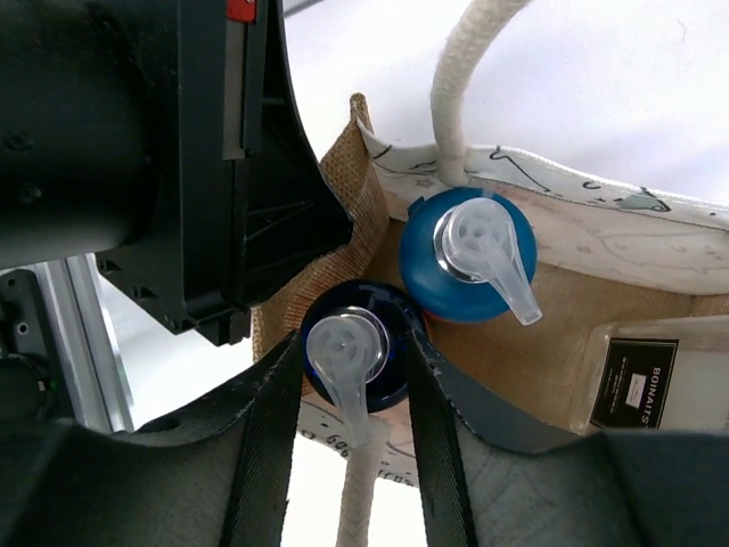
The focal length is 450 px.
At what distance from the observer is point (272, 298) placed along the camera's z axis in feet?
0.580

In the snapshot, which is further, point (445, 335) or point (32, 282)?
point (32, 282)

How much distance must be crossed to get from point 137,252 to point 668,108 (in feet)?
1.135

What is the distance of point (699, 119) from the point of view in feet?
0.983

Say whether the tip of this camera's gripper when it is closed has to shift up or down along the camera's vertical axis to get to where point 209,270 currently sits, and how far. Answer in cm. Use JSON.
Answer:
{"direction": "up", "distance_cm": 2.2}

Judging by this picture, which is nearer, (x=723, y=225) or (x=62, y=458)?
(x=62, y=458)

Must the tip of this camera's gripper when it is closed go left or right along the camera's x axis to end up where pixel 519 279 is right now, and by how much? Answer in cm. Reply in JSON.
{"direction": "right", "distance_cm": 5.1}

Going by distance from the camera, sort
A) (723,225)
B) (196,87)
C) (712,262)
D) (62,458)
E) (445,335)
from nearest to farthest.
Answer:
1. (62,458)
2. (196,87)
3. (723,225)
4. (712,262)
5. (445,335)

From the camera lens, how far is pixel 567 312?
296mm

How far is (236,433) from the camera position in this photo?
0.071 m

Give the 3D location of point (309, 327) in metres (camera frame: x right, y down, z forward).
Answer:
(-0.022, 0.020, 0.179)

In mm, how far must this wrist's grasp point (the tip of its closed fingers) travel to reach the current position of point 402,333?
32

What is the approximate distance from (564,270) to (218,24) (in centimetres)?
27.1

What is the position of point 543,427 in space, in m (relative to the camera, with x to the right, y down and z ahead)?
(0.030, 0.025, 0.075)

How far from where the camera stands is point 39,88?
3.10 inches

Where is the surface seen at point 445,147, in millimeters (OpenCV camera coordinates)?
(29, -46, 157)

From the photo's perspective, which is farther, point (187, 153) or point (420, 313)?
point (420, 313)

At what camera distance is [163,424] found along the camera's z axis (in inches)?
2.92

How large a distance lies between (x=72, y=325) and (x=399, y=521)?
295mm

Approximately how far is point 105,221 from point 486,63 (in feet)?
1.031

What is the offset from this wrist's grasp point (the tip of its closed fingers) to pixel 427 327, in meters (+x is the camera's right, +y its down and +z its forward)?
(0.031, 0.001, 0.041)

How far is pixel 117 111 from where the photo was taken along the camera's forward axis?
0.088m

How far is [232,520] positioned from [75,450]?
0.039 meters

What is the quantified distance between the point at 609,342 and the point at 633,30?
227 mm

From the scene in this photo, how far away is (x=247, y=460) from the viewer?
0.072m

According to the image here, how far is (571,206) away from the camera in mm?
189

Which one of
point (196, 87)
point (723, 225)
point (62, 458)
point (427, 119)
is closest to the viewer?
point (62, 458)
